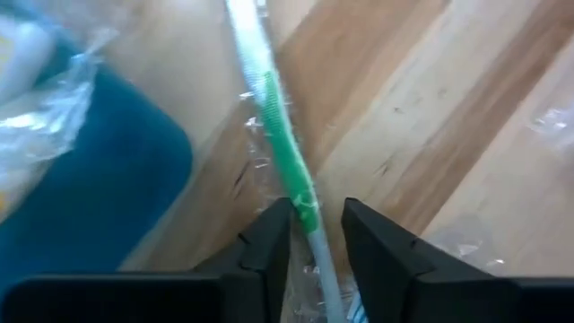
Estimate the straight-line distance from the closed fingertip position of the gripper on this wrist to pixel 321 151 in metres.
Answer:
0.024

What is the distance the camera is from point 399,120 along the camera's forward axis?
0.110 metres

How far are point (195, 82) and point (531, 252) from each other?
0.138 m

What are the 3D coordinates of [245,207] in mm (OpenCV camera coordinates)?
(-17, 17, 111)

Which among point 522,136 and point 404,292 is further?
point 522,136

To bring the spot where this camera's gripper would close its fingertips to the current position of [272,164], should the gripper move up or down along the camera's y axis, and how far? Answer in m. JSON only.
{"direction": "up", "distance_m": 0.019}

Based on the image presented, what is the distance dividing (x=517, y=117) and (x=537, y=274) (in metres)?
0.057

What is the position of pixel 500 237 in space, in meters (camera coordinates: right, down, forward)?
(0.076, 0.026, 0.103)

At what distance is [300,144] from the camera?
0.343 feet

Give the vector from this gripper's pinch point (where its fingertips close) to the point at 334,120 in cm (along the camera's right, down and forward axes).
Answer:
(0.8, -3.6, 0.3)

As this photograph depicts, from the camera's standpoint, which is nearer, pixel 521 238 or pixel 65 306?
pixel 65 306

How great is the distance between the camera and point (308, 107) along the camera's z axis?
0.372ft

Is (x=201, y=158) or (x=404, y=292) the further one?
(x=201, y=158)

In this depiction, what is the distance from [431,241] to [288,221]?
56mm

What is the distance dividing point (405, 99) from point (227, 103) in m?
0.069

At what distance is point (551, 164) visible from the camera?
104 mm

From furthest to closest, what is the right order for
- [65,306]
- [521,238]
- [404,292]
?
[521,238], [404,292], [65,306]

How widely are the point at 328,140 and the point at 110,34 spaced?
0.338 ft

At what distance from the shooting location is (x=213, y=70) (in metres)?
0.113

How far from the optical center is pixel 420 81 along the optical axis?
0.111 meters

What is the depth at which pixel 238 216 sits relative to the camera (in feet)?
0.365

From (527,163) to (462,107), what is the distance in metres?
0.031

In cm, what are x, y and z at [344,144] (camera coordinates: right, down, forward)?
(2.1, -0.8, 11.1)

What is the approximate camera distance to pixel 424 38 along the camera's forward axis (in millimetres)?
113

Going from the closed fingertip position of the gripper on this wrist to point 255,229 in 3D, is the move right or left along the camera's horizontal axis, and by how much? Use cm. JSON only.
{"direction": "left", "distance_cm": 1.9}

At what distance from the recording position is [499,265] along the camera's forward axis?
4.00 inches

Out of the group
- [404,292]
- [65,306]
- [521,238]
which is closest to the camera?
[65,306]
